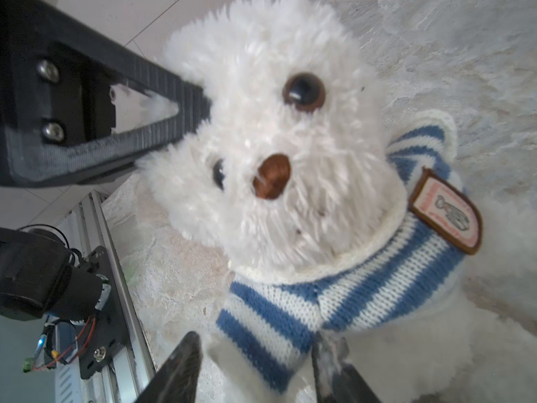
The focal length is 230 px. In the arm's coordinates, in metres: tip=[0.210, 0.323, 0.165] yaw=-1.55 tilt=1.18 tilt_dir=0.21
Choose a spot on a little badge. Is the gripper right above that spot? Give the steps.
Little badge: at (445, 211)
Going straight down, the gripper lands at: (321, 378)
Offset right in the picture: about 0.092 m
Offset up in the picture: about 0.046 m
Picture right, in the arm's axes = (cos(yaw), sin(yaw)) = (cos(-1.55), sin(-1.55)) = (0.021, -1.000)
Picture up, in the arm's axes = (-sin(yaw), cos(yaw)) = (1.000, 0.021)
Move = offset right * picture right + offset up * picture up = 0.092 * (0.021, -1.000) + 0.046 * (1.000, 0.021) = (0.048, -0.091) m
Goal = tip + move = (0.210, 0.323) + (0.048, -0.091) = (0.258, 0.232) m
Distance to move = sqrt(0.048^2 + (-0.091)^2) = 0.103 m
Lined up (within 0.02 m)? 0.103 >= 0.02, so no
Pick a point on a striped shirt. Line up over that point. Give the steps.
Striped shirt: at (346, 293)
Going straight down, the gripper lands at: (321, 378)
Offset right in the picture: about 0.041 m
Offset up in the picture: about 0.015 m
Picture right, in the arm's axes = (cos(yaw), sin(yaw)) = (cos(-1.55), sin(-1.55)) = (0.021, -1.000)
Picture up, in the arm's axes = (-sin(yaw), cos(yaw)) = (1.000, 0.021)
Move = offset right * picture right + offset up * picture up = 0.041 * (0.021, -1.000) + 0.015 * (1.000, 0.021) = (0.016, -0.041) m
Goal = tip + move = (0.210, 0.323) + (0.016, -0.041) = (0.226, 0.282) m
Distance to move = sqrt(0.016^2 + (-0.041)^2) = 0.044 m
Lined up to begin with (within 0.02 m)? 0.044 >= 0.02, so no
